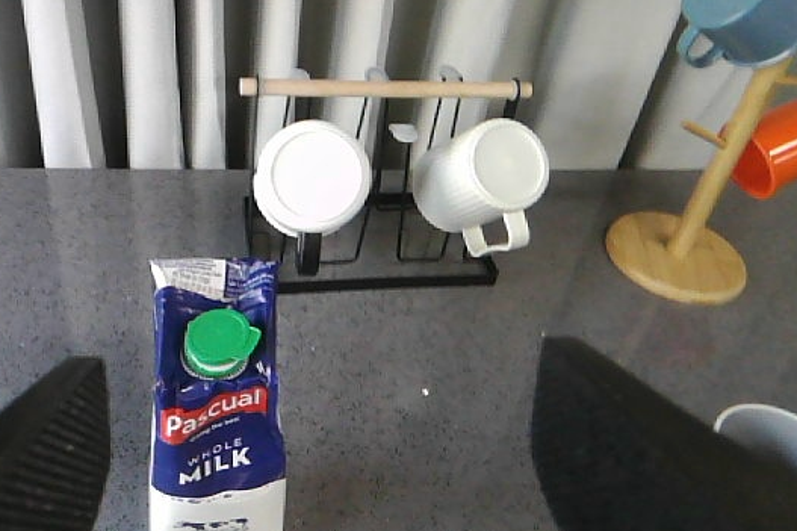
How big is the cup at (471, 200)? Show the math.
Physical size ≈ 11.7 cm
Opposite edges: (429, 223), (547, 160)
Apparent size = √((547 - 429)² + (223 - 160)²) = 134 px
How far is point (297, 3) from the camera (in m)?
0.691
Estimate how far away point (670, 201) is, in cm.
83.4
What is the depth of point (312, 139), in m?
0.561
